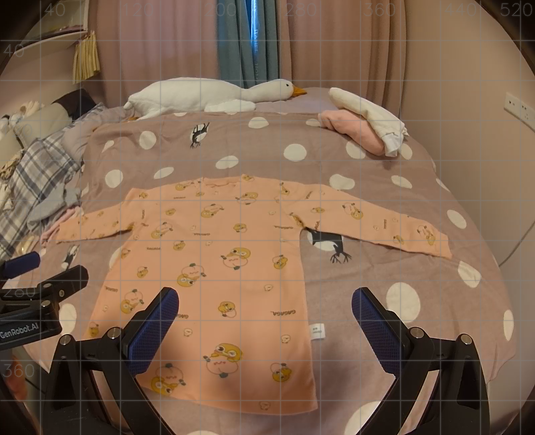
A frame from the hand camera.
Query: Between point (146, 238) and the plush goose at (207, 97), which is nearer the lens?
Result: point (146, 238)
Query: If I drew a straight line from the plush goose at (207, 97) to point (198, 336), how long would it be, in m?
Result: 0.823m
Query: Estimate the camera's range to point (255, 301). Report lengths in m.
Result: 0.276m
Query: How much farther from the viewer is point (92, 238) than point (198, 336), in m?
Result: 0.136m
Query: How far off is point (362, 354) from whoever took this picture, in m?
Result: 0.208m
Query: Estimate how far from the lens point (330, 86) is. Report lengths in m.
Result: 1.074m
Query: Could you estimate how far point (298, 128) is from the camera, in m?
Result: 0.602m
